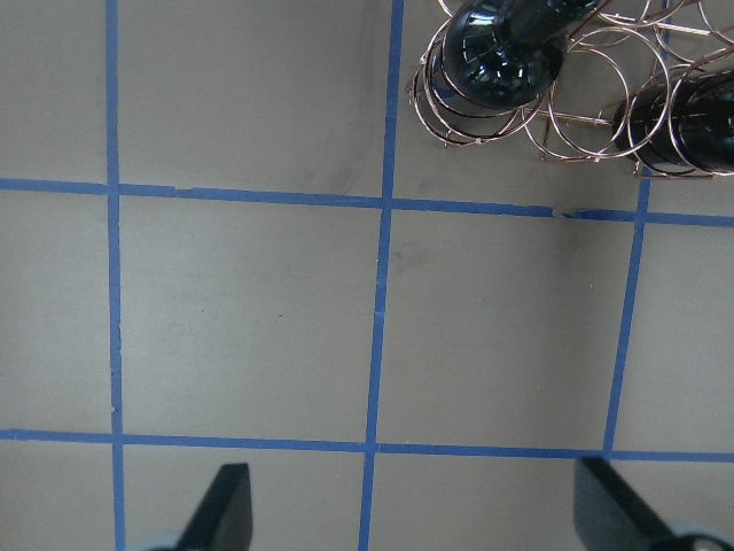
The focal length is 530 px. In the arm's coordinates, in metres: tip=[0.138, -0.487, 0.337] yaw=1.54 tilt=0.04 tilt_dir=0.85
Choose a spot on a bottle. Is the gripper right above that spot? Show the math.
Bottle: pixel (502, 48)
Where the gripper would land: (373, 296)
Offset right in the image ≈ 0.065 m
Offset up in the image ≈ 0.164 m
Image right, in the arm's axes = (cos(yaw), sin(yaw)) = (cos(1.54), sin(1.54)) = (0.031, 1.000)
Image up, in the arm's axes = (-sin(yaw), cos(yaw)) = (-1.000, 0.031)
Move = offset right × image right + offset up × image up = 0.065 × (0.031, 1.000) + 0.164 × (-1.000, 0.031) = (-0.162, 0.070) m
Goal = tip + move = (0.138, -0.487) + (-0.162, 0.070) = (-0.024, -0.417) m
Length of the move = √((-0.162)² + 0.070²) = 0.176 m
Lined up (within 0.02 m)? 0.176 ≥ 0.02, so no
